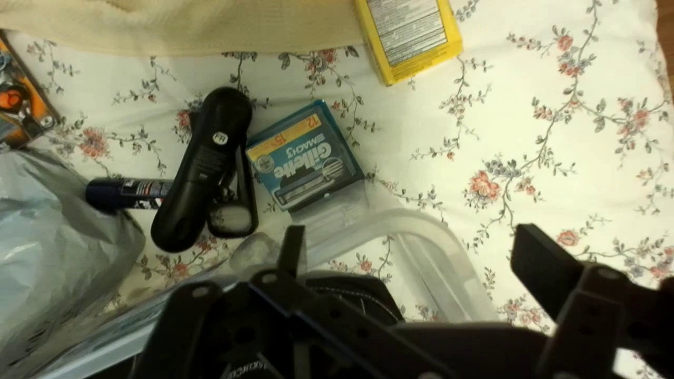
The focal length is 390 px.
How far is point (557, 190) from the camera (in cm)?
42.9
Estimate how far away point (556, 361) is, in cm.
7.4
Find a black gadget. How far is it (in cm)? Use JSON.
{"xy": [203, 166], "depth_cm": 41.0}
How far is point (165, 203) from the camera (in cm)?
42.0
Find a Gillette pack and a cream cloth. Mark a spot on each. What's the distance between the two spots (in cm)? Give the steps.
Gillette pack: at (300, 158), depth ≈ 41.3 cm
Cream cloth: at (185, 27), depth ≈ 38.8 cm
Offset in the image plane ≈ 17.3 cm
Depth offset = 41.3 − 38.8 = 2.5 cm
Total distance = √(offset in the image plane² + depth offset²) = √(17.3² + 2.5²) = 17.5 cm
